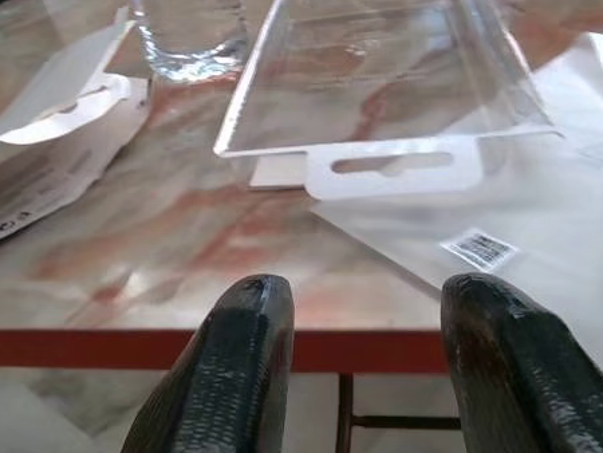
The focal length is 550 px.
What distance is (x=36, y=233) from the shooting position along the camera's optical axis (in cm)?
18.3

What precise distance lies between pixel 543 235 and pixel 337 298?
5.8 centimetres

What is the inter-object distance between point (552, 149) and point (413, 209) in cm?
5.4

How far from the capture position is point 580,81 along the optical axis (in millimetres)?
205

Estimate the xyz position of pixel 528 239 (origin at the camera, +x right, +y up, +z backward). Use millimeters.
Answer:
(61, -3, -143)

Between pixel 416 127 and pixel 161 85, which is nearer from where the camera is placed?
pixel 416 127

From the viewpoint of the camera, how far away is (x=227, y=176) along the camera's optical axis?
194mm

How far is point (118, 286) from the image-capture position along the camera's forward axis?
15.7 centimetres

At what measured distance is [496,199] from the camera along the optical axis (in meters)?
0.157

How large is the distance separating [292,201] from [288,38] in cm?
14.6

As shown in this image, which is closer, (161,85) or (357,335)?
(357,335)

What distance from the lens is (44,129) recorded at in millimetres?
173

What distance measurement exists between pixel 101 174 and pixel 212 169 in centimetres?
4.2

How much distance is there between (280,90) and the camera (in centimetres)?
24.1

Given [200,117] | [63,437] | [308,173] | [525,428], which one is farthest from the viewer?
[63,437]

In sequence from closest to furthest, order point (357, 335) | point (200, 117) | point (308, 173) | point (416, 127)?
1. point (357, 335)
2. point (308, 173)
3. point (416, 127)
4. point (200, 117)

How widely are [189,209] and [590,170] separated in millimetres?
127

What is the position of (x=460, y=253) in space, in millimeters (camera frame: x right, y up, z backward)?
(42, -7, -142)

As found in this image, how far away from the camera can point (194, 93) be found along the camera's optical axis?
25.7cm

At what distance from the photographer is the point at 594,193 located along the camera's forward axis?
6.05 inches

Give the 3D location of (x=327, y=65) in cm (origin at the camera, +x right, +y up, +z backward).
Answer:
(1.2, 7.4, -25.4)

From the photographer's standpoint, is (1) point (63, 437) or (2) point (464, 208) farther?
(1) point (63, 437)

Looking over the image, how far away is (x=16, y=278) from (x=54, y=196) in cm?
3.9
